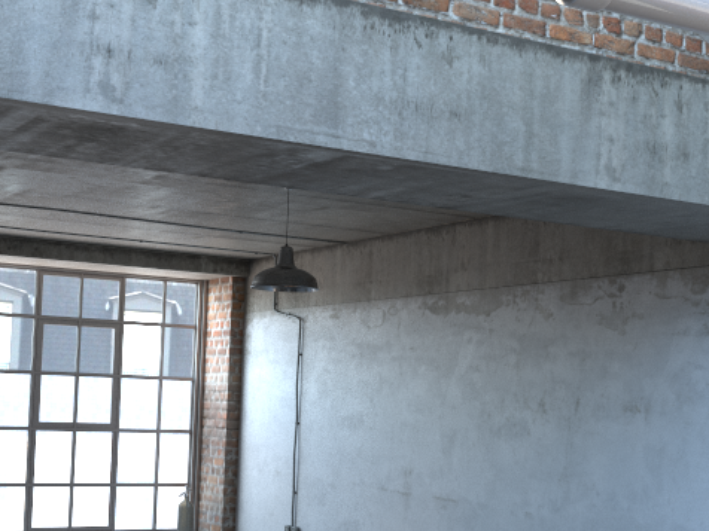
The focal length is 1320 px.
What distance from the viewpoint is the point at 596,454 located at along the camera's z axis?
9331 mm

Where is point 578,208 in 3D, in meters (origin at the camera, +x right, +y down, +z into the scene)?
(1.22, -0.31, 7.19)

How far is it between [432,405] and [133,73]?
6392 millimetres

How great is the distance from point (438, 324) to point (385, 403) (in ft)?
3.58

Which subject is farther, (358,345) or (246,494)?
(246,494)

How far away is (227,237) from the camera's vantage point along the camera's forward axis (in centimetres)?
1281

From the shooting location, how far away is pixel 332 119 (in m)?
5.79

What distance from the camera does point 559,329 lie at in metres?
9.83

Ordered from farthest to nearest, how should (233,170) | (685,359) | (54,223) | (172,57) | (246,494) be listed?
1. (246,494)
2. (54,223)
3. (685,359)
4. (233,170)
5. (172,57)

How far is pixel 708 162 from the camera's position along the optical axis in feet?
22.6

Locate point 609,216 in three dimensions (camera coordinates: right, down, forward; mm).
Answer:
(1440, -276, 7415)

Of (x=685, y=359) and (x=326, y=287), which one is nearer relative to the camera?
(x=685, y=359)

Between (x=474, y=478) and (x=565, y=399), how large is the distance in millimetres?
1318

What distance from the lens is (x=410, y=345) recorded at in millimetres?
11632

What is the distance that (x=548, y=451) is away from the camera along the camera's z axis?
9.81 metres

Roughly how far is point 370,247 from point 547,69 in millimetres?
6091

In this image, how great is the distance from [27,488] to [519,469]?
627cm

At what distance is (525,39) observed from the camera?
6353 mm

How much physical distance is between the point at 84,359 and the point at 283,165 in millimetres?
8836

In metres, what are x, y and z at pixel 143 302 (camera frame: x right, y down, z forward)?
(-2.36, 0.42, 14.96)

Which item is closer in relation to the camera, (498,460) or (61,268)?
(498,460)

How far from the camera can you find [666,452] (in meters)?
8.71

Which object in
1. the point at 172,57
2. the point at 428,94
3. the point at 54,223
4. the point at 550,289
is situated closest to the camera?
the point at 172,57
